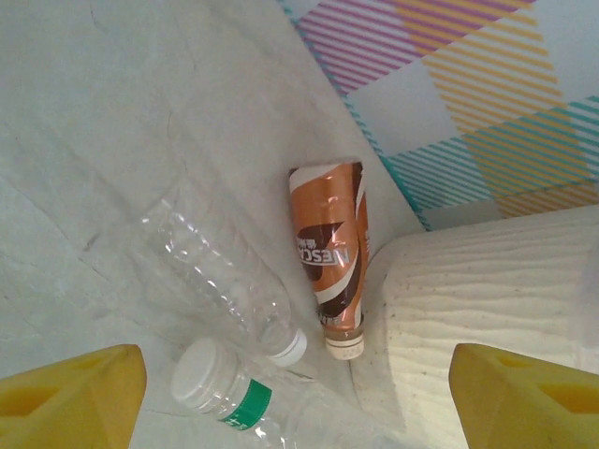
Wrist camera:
Input: Which side would I find the wrinkled pale bin near x=488, y=300 on relative to my fingers, left or right?
Output: right
Input: Along the tool's pointing axis, how far past the tip is the wrinkled pale bin near x=488, y=300 (meters)? Roughly is fine.
Output: 0.13 metres
